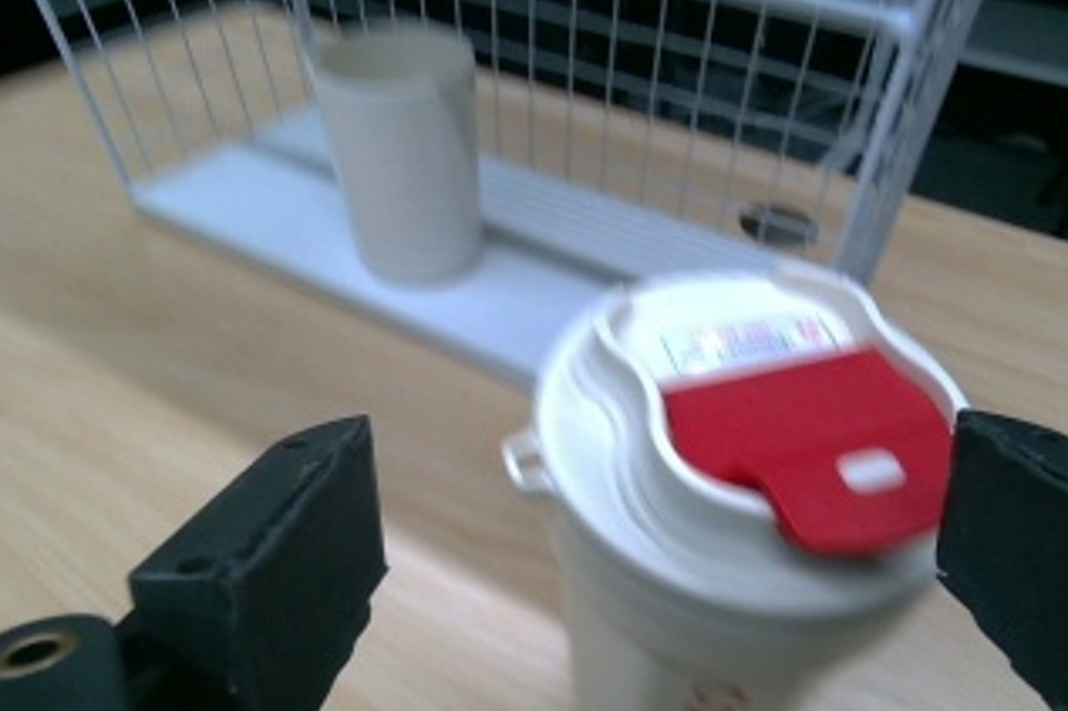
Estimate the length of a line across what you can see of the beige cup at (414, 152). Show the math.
Real size ~ 6.4 cm
Endpoints: (332, 156), (476, 149)
Size in the image = sqrt((476 - 332)**2 + (156 - 149)**2) = 144 px
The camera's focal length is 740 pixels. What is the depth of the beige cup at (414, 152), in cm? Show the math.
Depth = focal length * real size / size in the image = 740 * 6.4 / 144 = 32.9 cm
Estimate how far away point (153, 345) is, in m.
0.356
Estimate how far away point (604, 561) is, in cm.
13.5
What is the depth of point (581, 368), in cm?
15.5
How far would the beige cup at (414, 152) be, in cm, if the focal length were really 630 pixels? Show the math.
Depth = focal length * real size / size in the image = 630 * 6.4 / 144 = 28.0 cm
